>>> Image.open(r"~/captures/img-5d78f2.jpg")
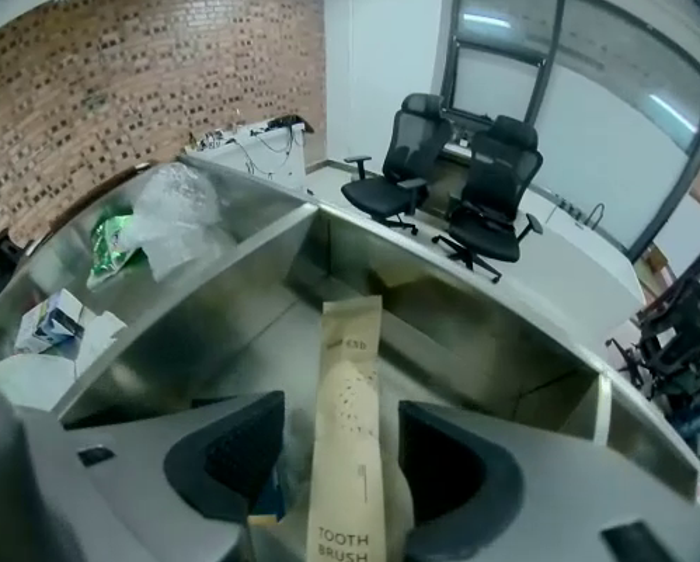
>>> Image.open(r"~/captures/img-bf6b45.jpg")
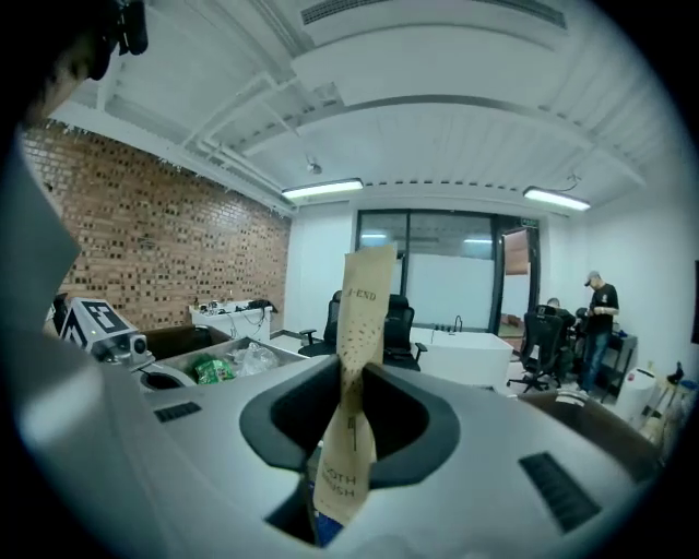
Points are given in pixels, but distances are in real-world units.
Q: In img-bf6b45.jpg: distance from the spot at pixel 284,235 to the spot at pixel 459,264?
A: 3.37 metres.
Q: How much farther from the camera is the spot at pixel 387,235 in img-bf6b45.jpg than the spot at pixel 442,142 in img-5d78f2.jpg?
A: 1.73 metres.
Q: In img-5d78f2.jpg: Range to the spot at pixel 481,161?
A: 1.29 metres.
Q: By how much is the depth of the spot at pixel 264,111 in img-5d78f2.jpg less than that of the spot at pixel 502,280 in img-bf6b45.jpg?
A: 0.40 metres.
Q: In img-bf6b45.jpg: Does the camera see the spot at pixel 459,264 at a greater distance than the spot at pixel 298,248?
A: Nope.
